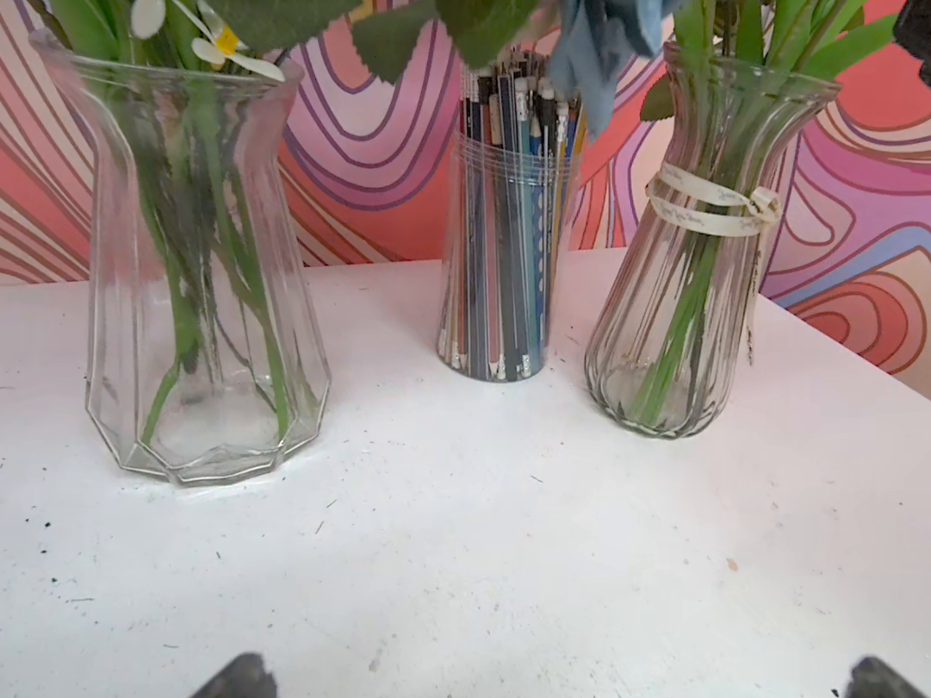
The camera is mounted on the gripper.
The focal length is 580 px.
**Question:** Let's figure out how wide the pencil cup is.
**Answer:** Roughly 7.3 cm.

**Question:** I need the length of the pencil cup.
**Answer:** Roughly 14.5 cm.

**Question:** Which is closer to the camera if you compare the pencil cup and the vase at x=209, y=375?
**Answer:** The vase.

